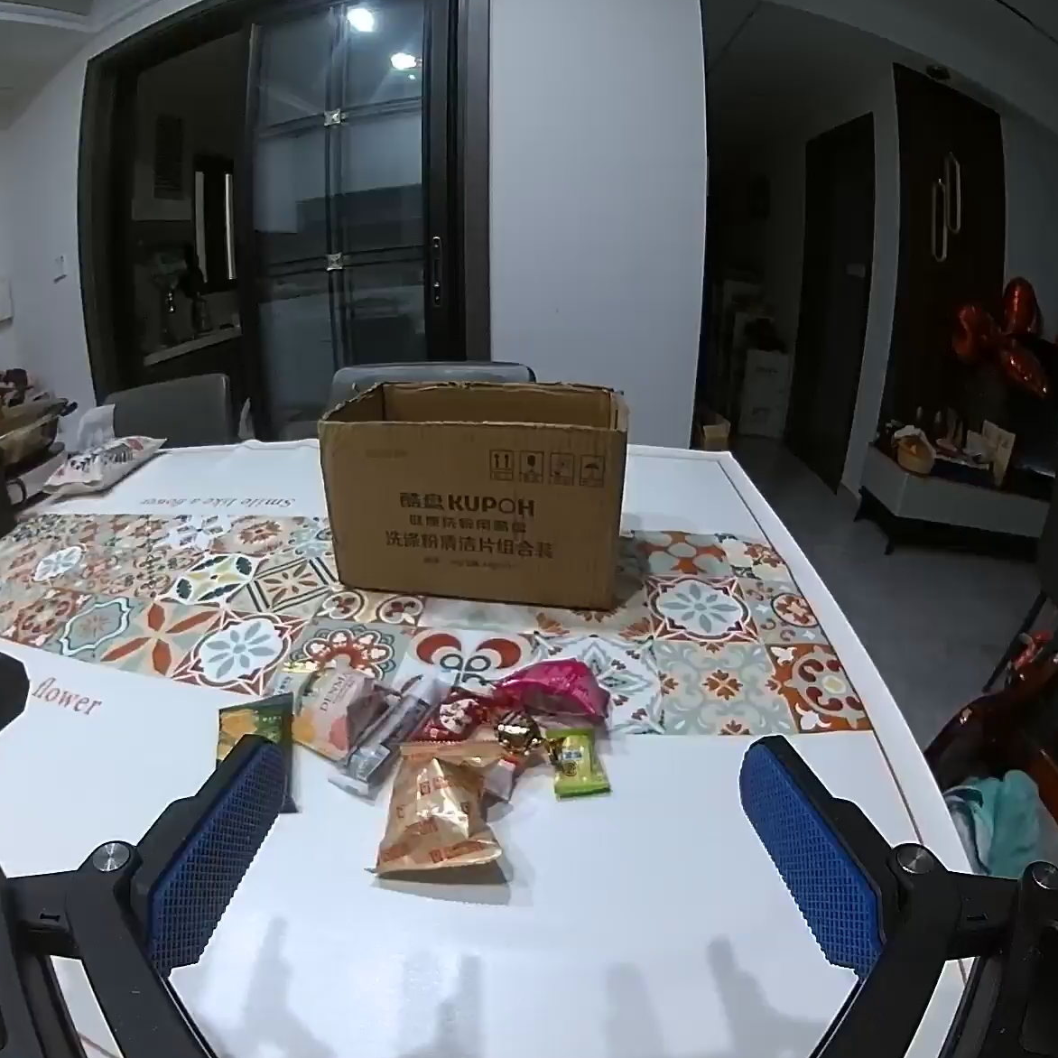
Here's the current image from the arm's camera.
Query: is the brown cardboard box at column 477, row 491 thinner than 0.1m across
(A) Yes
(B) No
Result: (B)
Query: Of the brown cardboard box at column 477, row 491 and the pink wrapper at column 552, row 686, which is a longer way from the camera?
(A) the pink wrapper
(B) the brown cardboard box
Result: (B)
